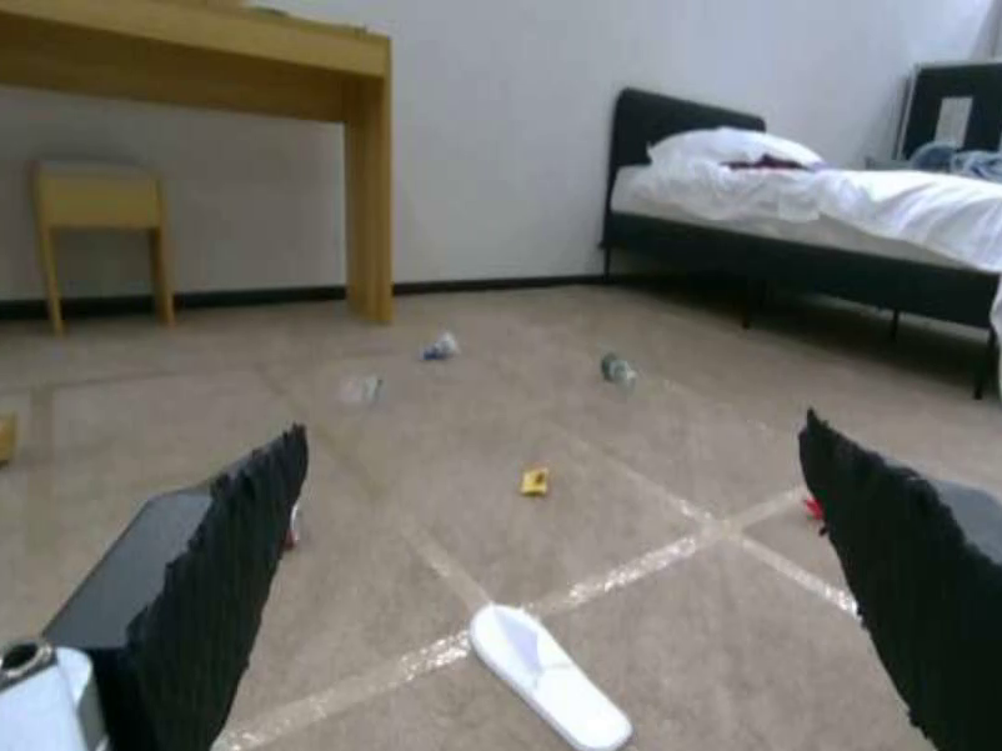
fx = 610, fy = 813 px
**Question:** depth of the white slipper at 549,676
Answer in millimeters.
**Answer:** 818 mm

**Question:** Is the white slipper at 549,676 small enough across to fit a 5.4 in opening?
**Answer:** yes

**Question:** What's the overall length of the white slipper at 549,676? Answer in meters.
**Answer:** 0.275 m

